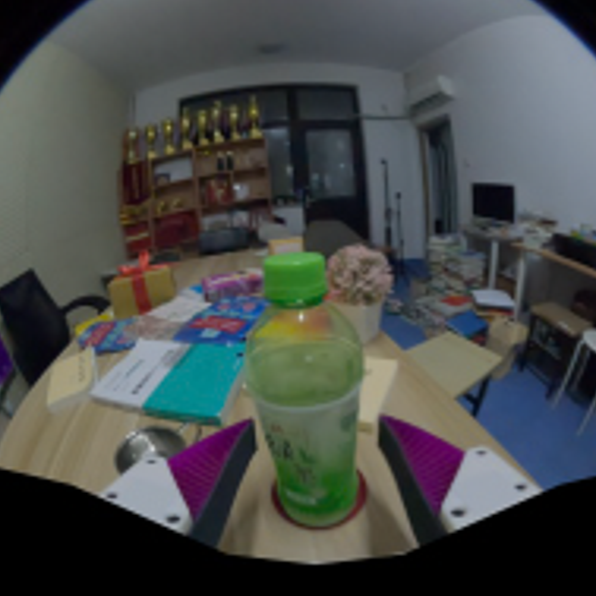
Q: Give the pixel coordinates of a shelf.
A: 200,175
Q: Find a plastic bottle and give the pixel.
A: 307,405
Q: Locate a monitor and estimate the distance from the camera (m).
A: 493,203, 1.76 m
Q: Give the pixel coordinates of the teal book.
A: 197,379
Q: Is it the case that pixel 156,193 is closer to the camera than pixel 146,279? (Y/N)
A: N
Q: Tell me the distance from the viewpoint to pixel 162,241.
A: Relative to the camera, pixel 162,241 sits at a depth of 2.82 m.
